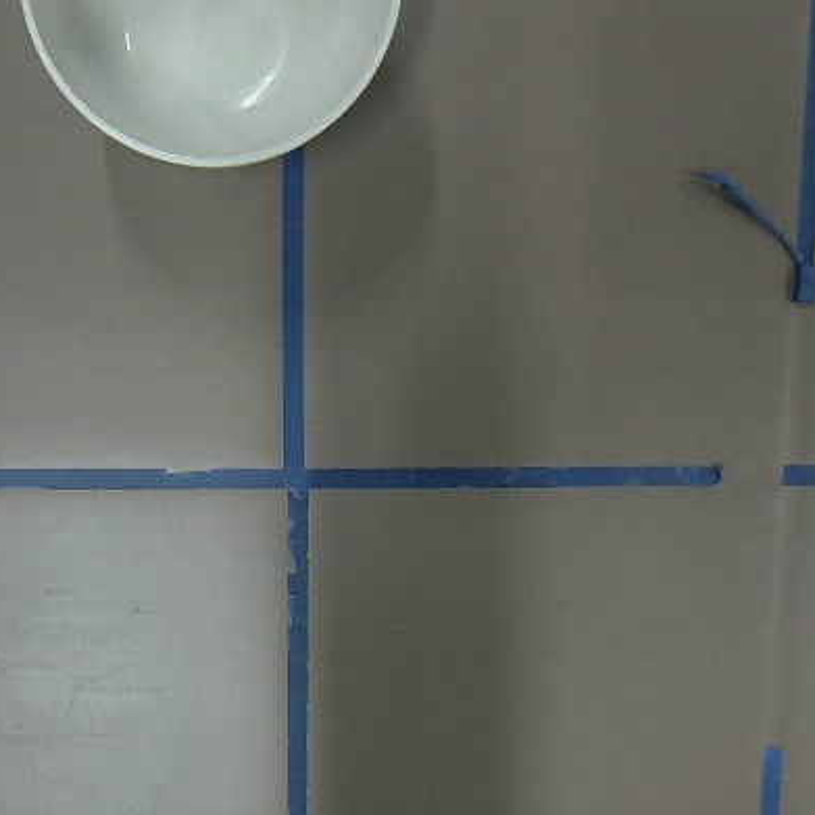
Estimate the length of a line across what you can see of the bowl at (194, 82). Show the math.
True span ≈ 12.1 cm
Opposite edges: (57, 83), (365, 83)
Apparent span = 365 - 57 = 308 px
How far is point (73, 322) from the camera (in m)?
0.45
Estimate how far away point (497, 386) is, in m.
0.46
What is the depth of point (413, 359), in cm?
45.9
